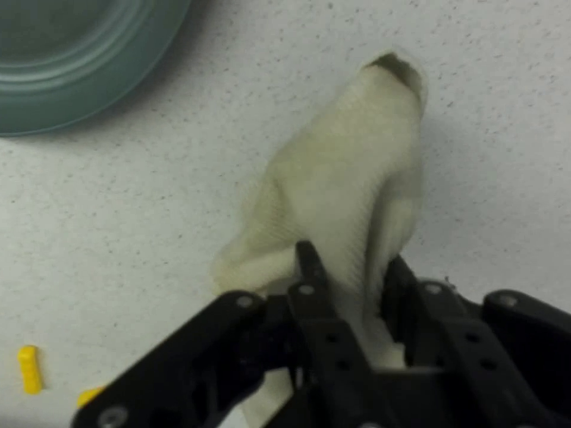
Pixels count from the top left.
point [6, 310] z distance from camera:
36 cm
shallower of point [394, 280] and point [221, 150]:
Point [394, 280]
point [396, 201] observed depth:
16 cm
